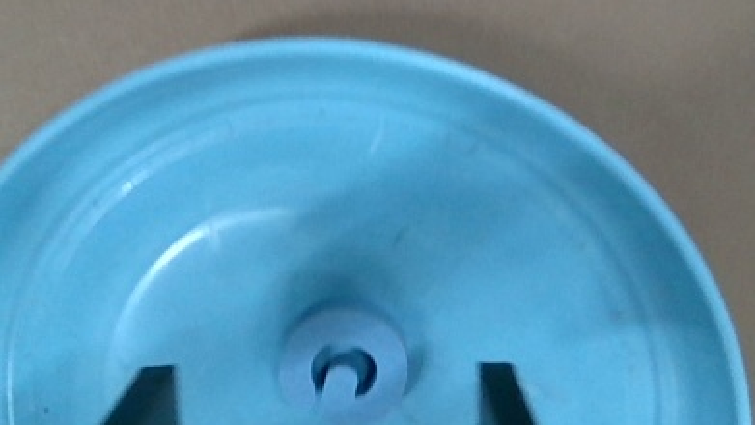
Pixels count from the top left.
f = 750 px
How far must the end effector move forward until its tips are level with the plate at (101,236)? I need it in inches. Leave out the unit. 0.9
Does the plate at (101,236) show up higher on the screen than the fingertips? yes
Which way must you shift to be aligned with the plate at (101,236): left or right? left
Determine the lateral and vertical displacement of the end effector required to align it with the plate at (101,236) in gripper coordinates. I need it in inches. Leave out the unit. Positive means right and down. [-2.2, -1.2]
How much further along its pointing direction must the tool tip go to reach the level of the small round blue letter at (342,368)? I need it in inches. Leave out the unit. 0.9
